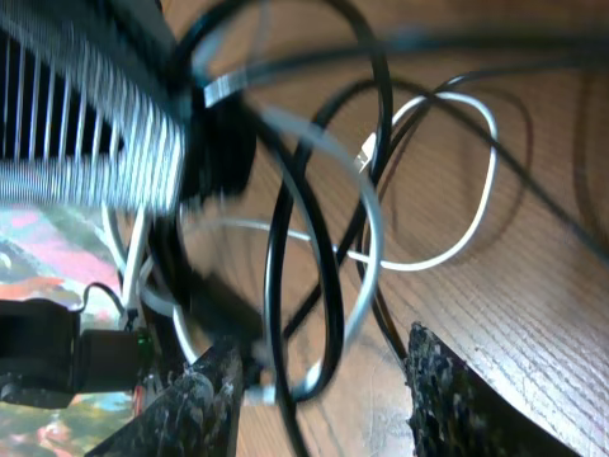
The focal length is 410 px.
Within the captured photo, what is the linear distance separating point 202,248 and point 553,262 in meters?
0.350

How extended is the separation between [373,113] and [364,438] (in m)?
0.202

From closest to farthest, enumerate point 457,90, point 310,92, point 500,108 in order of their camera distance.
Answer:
point 500,108 < point 457,90 < point 310,92

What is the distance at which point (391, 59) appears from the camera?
0.273m

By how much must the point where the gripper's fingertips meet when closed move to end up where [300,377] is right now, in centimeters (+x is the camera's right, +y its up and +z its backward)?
(-0.5, -6.9, -19.2)

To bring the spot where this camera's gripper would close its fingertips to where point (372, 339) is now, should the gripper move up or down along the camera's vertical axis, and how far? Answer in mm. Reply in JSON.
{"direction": "down", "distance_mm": 31}

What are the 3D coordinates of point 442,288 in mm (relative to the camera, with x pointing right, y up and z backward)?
(72, -31, -212)

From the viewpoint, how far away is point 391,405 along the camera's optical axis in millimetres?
223

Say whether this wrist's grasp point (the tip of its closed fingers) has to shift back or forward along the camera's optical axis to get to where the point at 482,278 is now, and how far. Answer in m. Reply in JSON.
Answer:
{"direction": "forward", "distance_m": 0.101}

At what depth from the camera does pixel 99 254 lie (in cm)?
100.0

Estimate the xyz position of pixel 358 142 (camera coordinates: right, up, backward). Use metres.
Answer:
(0.037, 0.059, -0.283)

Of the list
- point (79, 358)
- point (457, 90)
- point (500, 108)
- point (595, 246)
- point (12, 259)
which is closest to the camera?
point (595, 246)

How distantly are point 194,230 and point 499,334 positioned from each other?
1.186 ft

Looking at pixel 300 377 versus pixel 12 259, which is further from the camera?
pixel 12 259

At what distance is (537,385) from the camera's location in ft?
0.553

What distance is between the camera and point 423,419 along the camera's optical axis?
0.086 m

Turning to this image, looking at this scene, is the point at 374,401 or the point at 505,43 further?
the point at 374,401

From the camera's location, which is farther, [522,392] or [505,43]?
[505,43]

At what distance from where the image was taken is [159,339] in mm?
442

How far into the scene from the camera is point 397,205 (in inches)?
9.67

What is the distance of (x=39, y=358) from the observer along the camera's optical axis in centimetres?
37.0

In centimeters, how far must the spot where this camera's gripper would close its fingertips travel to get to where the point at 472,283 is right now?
13.2

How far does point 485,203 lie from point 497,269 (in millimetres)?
34

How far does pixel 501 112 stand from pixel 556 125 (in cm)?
2.9

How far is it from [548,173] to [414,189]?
7.3cm

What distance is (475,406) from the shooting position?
0.197 feet

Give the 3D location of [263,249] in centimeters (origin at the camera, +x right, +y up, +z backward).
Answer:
(-3.5, -1.8, -35.2)
